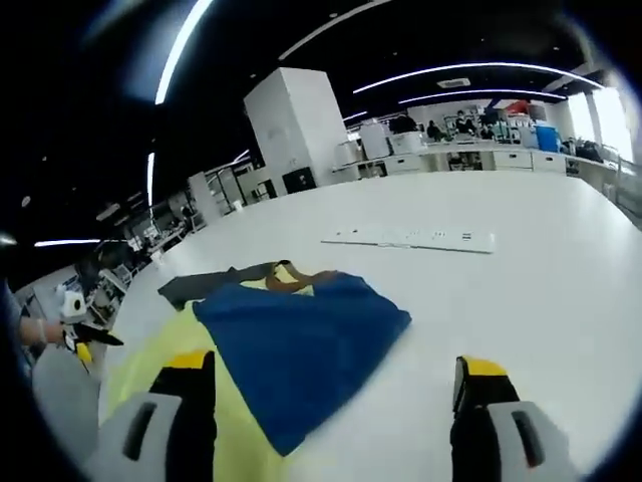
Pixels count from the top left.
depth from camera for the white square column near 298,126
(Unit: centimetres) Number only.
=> 227.9
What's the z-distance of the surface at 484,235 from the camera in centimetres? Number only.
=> 24.5
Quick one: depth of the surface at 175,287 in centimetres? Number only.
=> 44.1
